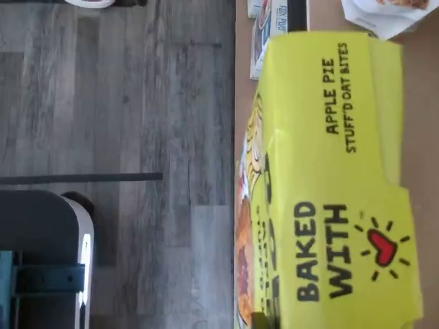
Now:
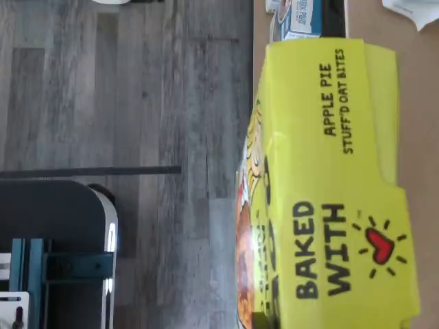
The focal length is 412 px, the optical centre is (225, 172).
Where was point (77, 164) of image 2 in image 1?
[56, 171]
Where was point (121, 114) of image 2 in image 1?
[102, 119]
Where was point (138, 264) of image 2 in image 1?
[118, 273]
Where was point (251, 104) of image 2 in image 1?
[234, 110]
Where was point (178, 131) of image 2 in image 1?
[159, 137]
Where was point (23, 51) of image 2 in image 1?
[1, 55]
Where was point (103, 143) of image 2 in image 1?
[83, 149]
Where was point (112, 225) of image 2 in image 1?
[87, 235]
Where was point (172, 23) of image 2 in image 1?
[154, 28]
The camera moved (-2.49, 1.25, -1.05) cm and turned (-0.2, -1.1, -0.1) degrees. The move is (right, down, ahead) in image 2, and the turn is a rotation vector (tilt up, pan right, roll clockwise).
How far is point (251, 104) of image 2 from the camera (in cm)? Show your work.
Match in image 1: (234, 110)
Lens distortion: small
With the camera's turn undone = (234, 110) rotated by (0.2, 1.1, 0.1) degrees = (242, 109)
Shift in x = 242 − 251 = -9 px, too small to triangulate
Depth ≈ 106.8 cm
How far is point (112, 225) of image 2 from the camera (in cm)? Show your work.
Match in image 1: (87, 235)
Lens distortion: small
With the camera's turn undone = (87, 235) rotated by (0.2, 1.1, 0.1) degrees = (96, 233)
Shift in x = 96 − 112 = -16 px
Pixels from centre = 96 − 225 = -129 px
Depth = (focal length × move right − pixels from centre × move ahead) / shift = (412 × (-2.49) − (-129) × (-1.05)) / (-16) = (-1025.88 − 135.45) / (-16) = -1161.33 / (-16) = 72.6 cm
